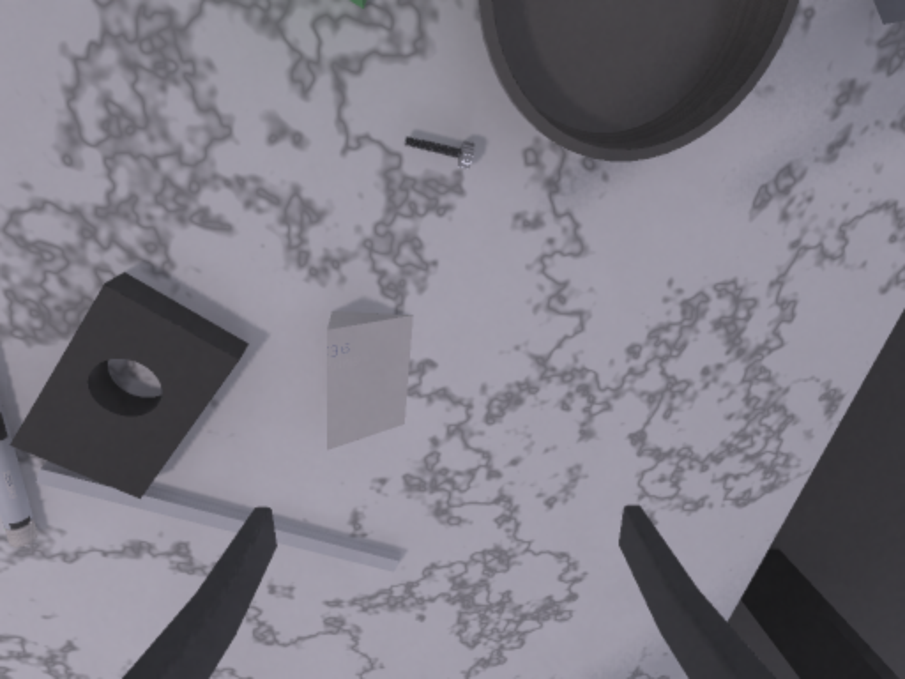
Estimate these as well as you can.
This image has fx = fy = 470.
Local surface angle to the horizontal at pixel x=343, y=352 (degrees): 31°
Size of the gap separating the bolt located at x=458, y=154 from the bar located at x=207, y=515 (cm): 24 centimetres
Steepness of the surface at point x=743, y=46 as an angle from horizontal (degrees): 73°
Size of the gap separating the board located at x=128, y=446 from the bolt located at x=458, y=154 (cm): 13 centimetres
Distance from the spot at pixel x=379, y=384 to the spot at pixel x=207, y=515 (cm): 14 centimetres
